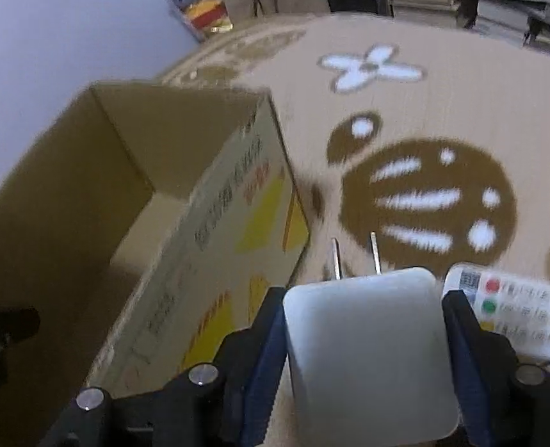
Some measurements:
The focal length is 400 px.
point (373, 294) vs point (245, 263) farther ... point (245, 263)
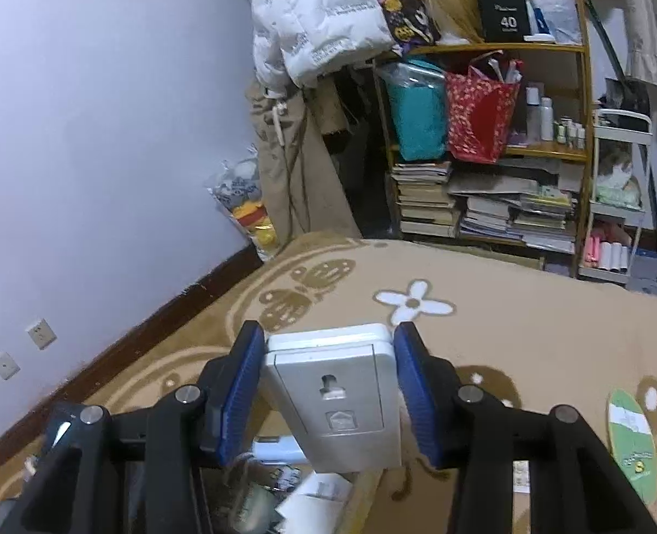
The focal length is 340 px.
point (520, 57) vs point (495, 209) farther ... point (495, 209)
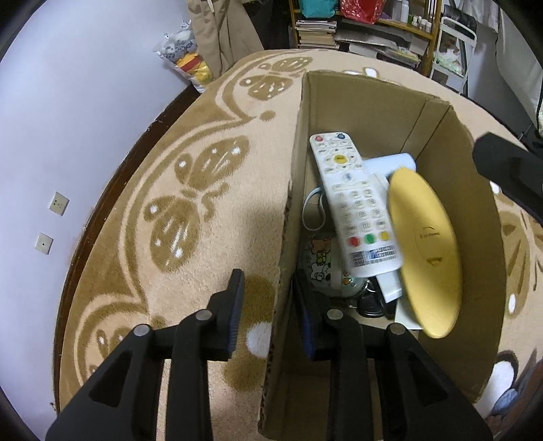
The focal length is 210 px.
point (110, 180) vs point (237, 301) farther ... point (110, 180)
